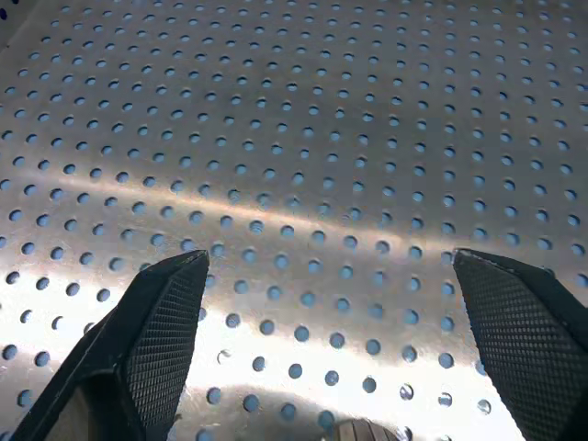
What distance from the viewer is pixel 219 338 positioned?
170 mm

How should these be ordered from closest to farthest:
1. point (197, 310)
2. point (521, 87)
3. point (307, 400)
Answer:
point (197, 310) < point (307, 400) < point (521, 87)

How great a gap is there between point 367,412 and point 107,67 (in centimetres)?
25.8

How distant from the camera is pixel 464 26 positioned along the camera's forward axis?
0.259 meters

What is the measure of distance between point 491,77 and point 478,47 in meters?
0.028

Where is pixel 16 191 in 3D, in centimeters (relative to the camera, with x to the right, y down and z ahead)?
(-15.3, -1.7, 20.2)

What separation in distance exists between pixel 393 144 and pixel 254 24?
13.5cm

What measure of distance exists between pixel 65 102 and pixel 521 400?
0.888ft

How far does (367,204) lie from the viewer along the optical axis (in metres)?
0.200

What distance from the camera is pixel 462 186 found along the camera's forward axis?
8.07 inches

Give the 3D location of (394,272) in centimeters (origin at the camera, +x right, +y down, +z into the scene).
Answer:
(5.3, 2.6, 18.4)

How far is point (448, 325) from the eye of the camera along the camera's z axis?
17.4 cm

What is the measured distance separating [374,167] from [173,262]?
15.1 centimetres

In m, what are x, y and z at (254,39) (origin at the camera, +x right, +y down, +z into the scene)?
(-0.024, -0.126, 0.253)

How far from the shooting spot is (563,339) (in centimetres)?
6.3

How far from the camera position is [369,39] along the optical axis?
253mm

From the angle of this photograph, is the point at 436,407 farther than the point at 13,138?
No

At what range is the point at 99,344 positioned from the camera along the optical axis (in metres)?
0.061

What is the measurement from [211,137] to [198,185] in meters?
0.033

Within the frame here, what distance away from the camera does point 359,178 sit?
207mm

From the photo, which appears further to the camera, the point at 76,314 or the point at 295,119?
the point at 295,119

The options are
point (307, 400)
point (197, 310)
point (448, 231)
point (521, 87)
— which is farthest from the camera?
point (521, 87)
